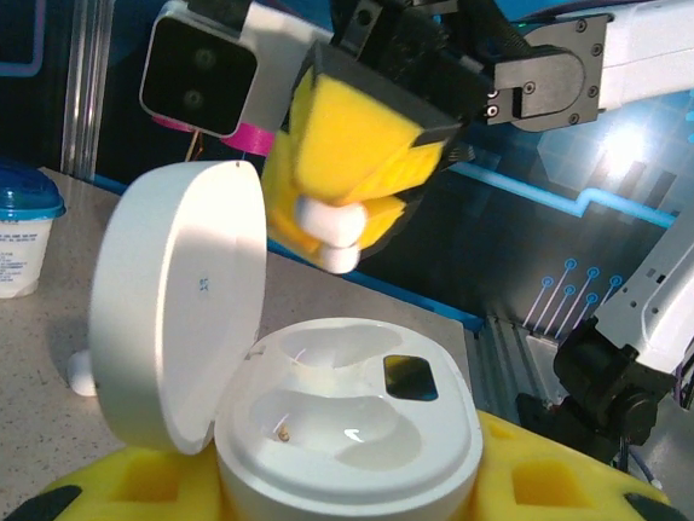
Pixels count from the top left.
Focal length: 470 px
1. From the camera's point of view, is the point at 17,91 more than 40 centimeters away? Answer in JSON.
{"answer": true}
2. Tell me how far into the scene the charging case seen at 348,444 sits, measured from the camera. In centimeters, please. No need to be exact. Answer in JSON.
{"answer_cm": 7}
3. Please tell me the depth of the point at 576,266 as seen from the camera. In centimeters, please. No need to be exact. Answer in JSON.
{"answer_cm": 72}
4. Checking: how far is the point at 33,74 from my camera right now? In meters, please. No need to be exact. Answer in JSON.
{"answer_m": 0.66}
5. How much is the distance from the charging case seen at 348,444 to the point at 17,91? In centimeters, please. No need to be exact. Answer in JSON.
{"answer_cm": 78}
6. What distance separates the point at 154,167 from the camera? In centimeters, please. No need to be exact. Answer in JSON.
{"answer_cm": 78}
